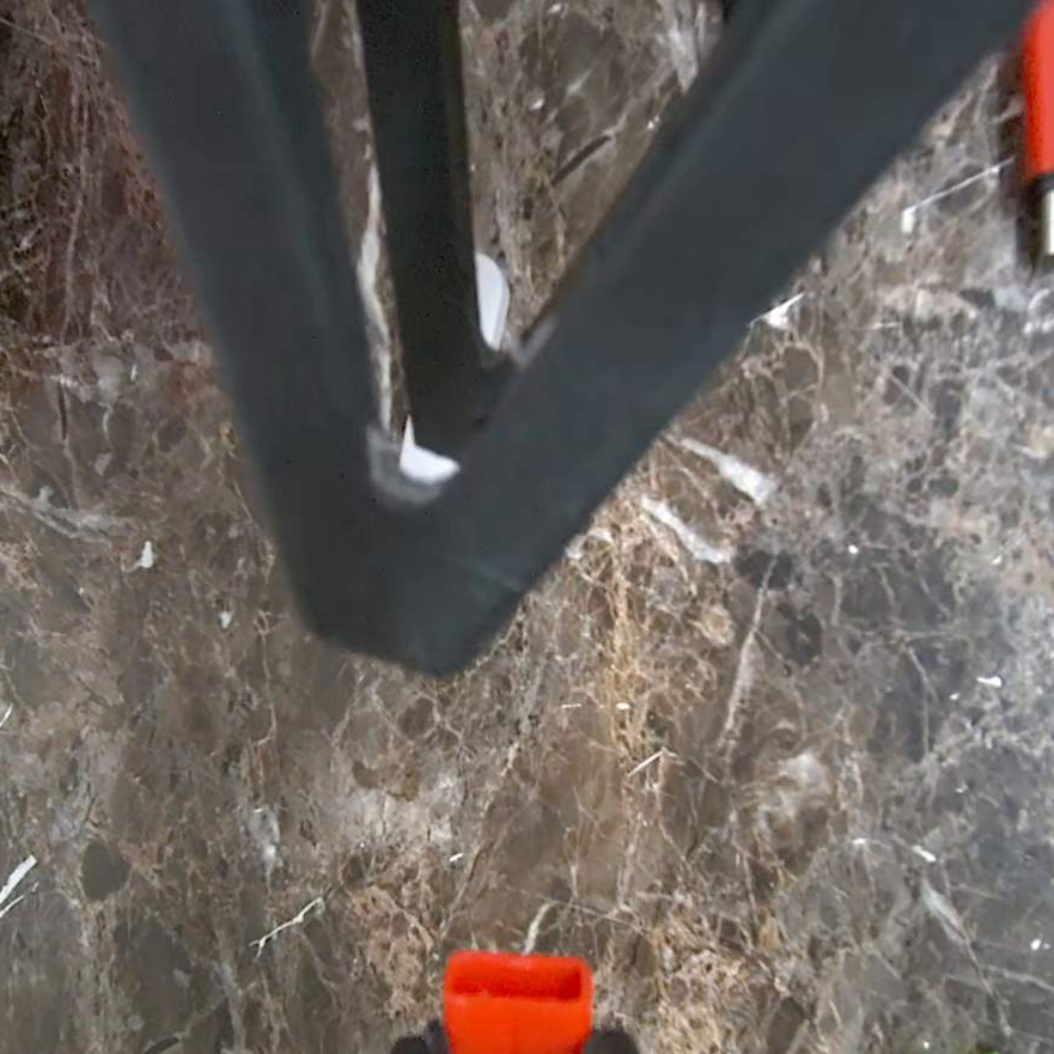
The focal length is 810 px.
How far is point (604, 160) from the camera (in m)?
0.19
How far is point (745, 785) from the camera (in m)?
0.18
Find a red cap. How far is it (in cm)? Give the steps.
Position in the image: (517, 1005)
Edges: (447, 1036), (584, 1044)
Span in the image = √((584 − 447)² + (1044 − 1036)²) = 137 px
Physical span ≈ 1.6 cm
Depth = focal length × physical span / span in the image = 810 × 1.6 / 137 = 9.5 cm
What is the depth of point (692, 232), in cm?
4.5
